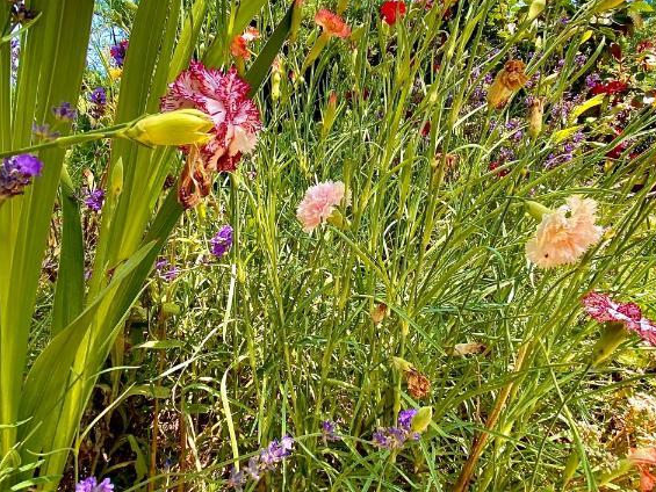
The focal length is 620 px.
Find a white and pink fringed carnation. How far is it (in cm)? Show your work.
Position in the image: (222, 111)
Edge pixels: (190, 64), (243, 154)
Size in the image = √((243 − 190)² + (154 − 64)²) = 104 px
True size ≈ 4.6 cm
Depth = focal length × true size ÷ size in the image = 620 × 4.6 ÷ 104 = 27.4 cm
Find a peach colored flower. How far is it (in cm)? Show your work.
Position in the image: (564, 233)
Edge pixels: (532, 262), (596, 205)
Size in the image = √((596 − 532)² + (262 − 205)²) = 86 px
True size ≈ 4.1 cm
Depth = focal length × true size ÷ size in the image = 620 × 4.1 ÷ 86 = 29.6 cm
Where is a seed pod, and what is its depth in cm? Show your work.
Position in the image: (171, 129)
Edge pixels: (119, 134), (213, 127)
Size in the image = √((213 − 119)² + (134 − 127)²) = 94 px
True size ≈ 3.0 cm
Depth = focal length × true size ÷ size in the image = 620 × 3.0 ÷ 94 = 19.8 cm
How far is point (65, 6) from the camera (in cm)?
29.1
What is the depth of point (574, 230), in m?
0.292
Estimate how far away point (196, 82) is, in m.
0.271
